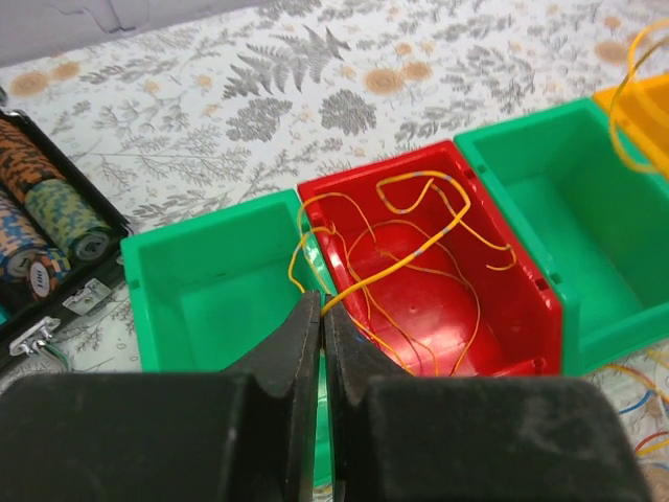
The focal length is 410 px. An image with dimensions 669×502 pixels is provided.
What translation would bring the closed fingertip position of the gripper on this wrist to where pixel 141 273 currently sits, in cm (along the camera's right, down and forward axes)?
(-11.3, -0.6, 10.3)

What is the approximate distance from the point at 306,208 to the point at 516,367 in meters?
0.168

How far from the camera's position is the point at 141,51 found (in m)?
0.465

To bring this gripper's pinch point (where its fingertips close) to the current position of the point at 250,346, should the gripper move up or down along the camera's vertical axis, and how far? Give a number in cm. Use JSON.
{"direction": "down", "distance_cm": 5.1}

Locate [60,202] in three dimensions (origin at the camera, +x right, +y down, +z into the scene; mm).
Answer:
(-208, -41, 317)

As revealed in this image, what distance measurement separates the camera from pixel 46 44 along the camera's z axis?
464 millimetres

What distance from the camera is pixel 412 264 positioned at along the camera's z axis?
33.6 centimetres

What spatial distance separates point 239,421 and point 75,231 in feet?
1.083

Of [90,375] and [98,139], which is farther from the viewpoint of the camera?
[98,139]

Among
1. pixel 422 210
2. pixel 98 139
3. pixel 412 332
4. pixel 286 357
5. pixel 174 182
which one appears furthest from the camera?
pixel 98 139

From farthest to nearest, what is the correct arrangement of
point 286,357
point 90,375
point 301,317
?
point 301,317, point 286,357, point 90,375

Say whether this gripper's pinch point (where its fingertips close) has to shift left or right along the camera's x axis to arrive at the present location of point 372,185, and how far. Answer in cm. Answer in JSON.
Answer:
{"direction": "right", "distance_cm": 3.4}

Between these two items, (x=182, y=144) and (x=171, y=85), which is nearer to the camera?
(x=182, y=144)

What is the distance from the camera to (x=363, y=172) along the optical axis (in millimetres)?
282

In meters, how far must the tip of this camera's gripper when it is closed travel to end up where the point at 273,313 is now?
0.177

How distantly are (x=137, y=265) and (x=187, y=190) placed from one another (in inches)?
5.48

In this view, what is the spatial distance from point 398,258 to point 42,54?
1.542ft

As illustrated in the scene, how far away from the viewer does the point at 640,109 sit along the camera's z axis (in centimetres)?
32.9

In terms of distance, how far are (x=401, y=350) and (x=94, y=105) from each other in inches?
15.70

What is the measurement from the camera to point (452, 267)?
13.12 inches

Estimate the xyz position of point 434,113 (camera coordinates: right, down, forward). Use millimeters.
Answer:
(110, -143, 415)

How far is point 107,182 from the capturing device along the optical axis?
1.257ft

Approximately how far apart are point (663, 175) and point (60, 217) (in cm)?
43.8

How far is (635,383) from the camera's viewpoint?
0.966ft

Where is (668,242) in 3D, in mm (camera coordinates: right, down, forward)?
(236, -9, 279)

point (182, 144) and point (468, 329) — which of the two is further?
point (182, 144)

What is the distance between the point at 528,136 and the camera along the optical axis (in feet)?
1.023
